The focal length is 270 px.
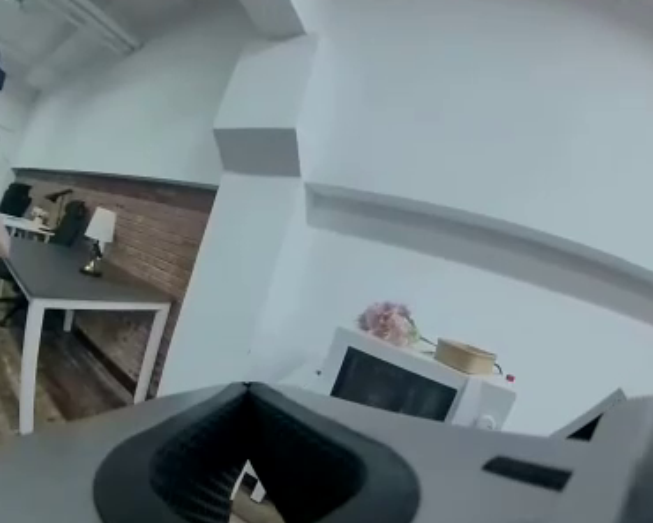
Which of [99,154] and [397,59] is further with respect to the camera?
[99,154]

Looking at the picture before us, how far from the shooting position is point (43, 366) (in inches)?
40.38

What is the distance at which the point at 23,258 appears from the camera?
823 millimetres

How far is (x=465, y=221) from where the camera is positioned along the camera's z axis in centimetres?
101.7

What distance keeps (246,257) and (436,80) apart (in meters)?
1.087

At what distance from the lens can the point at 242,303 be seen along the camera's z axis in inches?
40.59

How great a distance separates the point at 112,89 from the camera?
1.722m

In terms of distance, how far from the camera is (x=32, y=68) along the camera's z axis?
202.2 centimetres

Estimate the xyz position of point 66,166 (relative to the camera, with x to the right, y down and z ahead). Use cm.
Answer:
(-256.2, -100.0, 176.4)

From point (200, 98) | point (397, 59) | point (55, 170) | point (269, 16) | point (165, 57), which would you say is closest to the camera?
point (269, 16)

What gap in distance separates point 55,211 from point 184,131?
2.106m

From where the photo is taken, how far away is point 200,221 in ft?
4.528

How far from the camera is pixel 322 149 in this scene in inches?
42.29

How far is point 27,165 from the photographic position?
2220 mm

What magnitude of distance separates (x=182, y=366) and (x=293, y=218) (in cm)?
84.2

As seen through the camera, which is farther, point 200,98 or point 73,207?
point 73,207

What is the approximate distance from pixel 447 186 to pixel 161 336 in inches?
62.08

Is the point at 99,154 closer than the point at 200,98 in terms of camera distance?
No

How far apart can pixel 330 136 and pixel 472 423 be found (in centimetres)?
105.5

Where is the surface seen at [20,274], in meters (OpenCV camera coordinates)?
(-1.274, 0.068, 0.651)

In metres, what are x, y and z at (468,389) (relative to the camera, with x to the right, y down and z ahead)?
(0.311, 0.263, 0.537)

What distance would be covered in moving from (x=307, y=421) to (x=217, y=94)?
1738 millimetres

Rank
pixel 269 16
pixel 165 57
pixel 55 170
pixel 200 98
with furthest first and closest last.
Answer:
1. pixel 55 170
2. pixel 165 57
3. pixel 200 98
4. pixel 269 16
